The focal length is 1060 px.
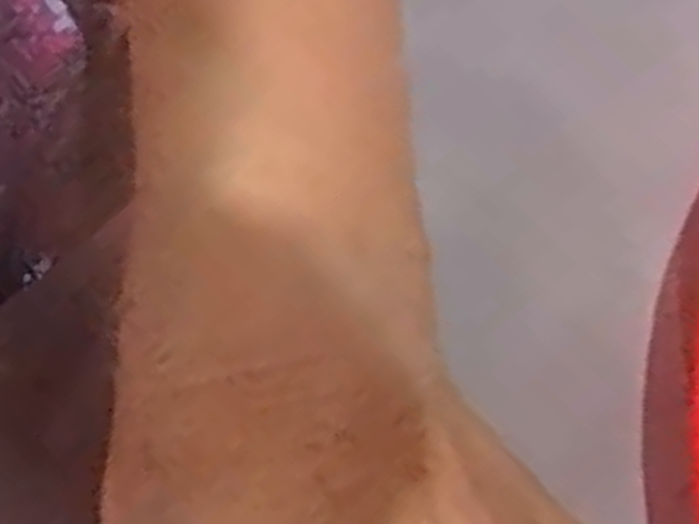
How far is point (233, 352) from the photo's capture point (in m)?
0.151

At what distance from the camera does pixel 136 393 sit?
0.153 metres

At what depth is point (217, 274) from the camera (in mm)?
152

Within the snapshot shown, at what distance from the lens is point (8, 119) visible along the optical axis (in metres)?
0.334

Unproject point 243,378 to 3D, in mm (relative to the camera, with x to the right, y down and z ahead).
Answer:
(-15, 16, 150)

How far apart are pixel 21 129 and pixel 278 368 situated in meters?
0.220

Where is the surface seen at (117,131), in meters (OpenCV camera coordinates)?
(-0.082, -0.046, 0.367)

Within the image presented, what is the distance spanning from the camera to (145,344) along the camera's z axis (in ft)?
0.503

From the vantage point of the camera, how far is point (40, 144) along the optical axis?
0.345 meters

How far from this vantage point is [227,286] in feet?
0.499

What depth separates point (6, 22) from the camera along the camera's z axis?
344 mm

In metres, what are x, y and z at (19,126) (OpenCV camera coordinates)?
(-0.109, -0.044, 0.339)

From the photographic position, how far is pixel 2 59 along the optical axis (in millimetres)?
337

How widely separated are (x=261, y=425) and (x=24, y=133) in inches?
8.78
